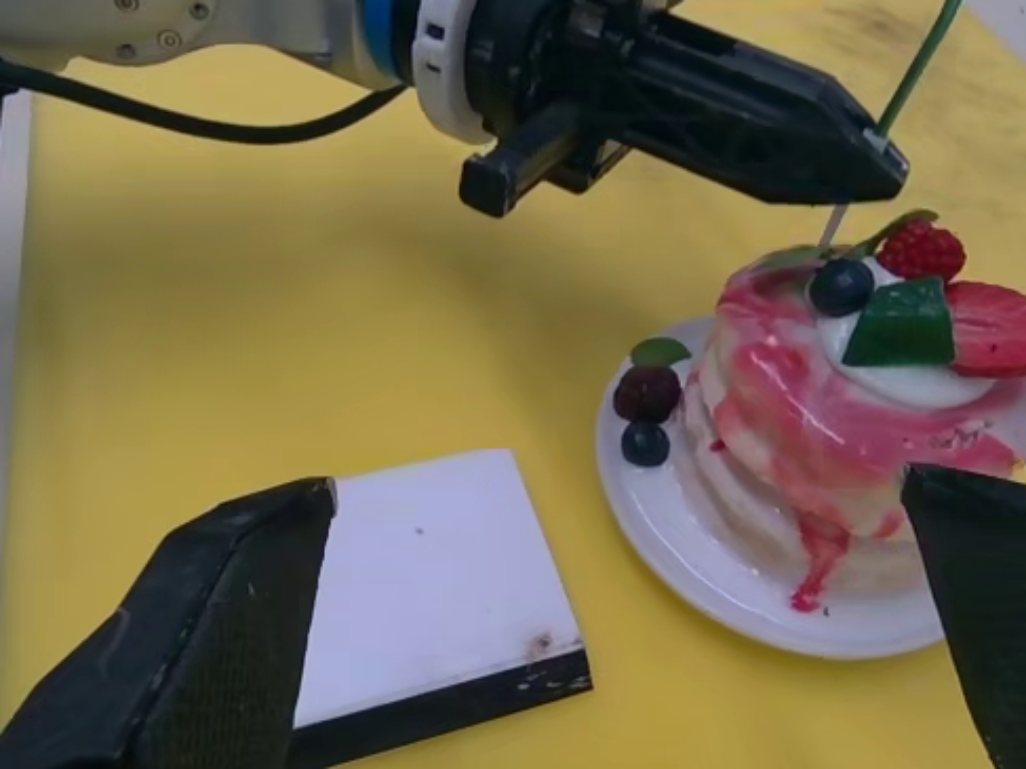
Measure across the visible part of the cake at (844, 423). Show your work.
Physical size ≈ 9.3 cm
Edges: (752, 563), (962, 247)
Size in the image = √((962 - 752)² + (563 - 247)²) = 379 px
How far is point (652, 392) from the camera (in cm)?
23.8
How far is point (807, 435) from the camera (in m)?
0.184
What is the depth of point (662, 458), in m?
0.233
